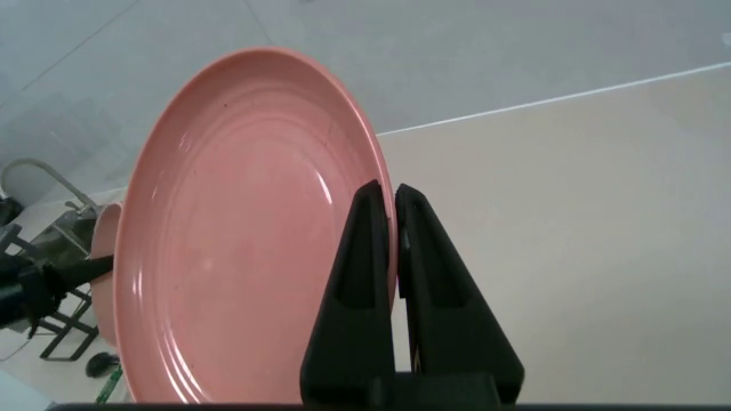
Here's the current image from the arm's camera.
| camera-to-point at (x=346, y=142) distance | 13.6 centimeters |
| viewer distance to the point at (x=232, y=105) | 17.2 centimeters |
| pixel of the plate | (x=239, y=239) |
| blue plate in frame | no |
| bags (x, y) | can't see any bags |
